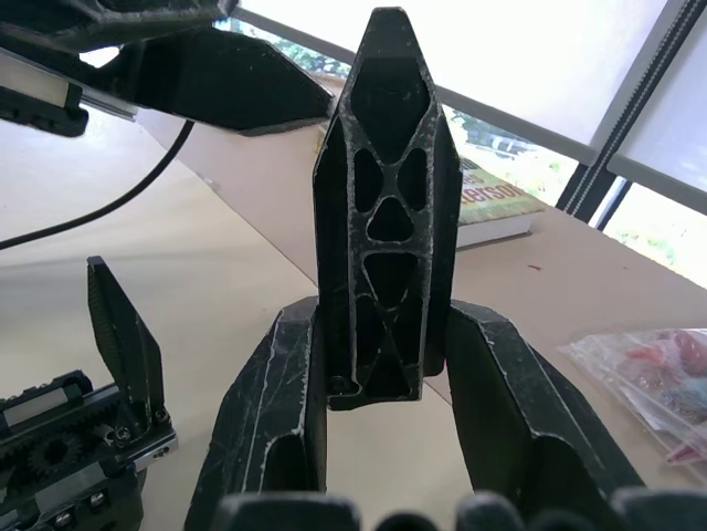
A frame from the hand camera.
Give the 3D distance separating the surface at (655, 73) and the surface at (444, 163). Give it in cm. 86.0 centimetres.
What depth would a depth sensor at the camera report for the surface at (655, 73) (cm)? 71.3 centimetres.
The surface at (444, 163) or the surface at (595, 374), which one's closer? The surface at (444, 163).
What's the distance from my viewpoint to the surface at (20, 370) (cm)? 22.0 centimetres.
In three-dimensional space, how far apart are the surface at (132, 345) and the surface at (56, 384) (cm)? 4.5 centimetres.
